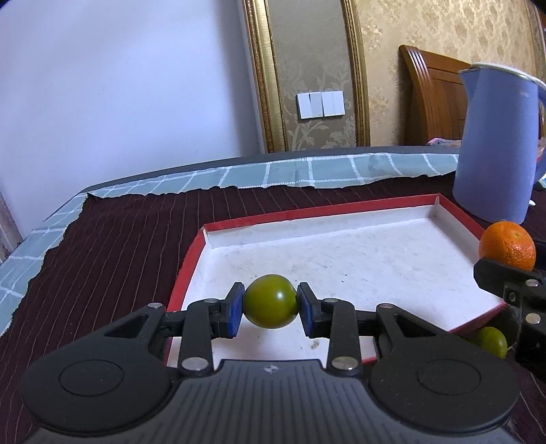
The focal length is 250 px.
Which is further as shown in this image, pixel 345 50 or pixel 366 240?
pixel 345 50

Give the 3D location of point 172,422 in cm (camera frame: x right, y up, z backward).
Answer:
(-2.0, -4.1, -3.9)

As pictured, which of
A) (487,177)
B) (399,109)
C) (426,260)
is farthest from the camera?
(399,109)

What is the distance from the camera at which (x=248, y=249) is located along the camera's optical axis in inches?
11.78

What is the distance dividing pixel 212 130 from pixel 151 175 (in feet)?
1.041

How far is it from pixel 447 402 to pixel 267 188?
16.40 inches

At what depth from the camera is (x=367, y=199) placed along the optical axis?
1.225 ft

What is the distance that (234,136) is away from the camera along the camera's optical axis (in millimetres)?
891

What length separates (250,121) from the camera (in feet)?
2.871

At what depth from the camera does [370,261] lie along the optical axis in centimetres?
25.3

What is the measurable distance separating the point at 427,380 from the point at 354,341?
0.094 feet

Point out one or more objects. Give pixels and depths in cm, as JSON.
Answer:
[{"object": "green fruit", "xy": [270, 301], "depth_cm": 12.8}, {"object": "red tray", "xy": [307, 212], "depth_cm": 29.8}]

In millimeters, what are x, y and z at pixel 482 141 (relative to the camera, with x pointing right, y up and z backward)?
(301, 121, -253)

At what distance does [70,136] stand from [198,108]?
21.26 inches

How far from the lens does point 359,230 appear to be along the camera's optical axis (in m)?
0.303

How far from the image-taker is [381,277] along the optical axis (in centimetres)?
23.1

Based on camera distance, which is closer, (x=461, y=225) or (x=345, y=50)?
(x=461, y=225)

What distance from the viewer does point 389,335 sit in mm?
71
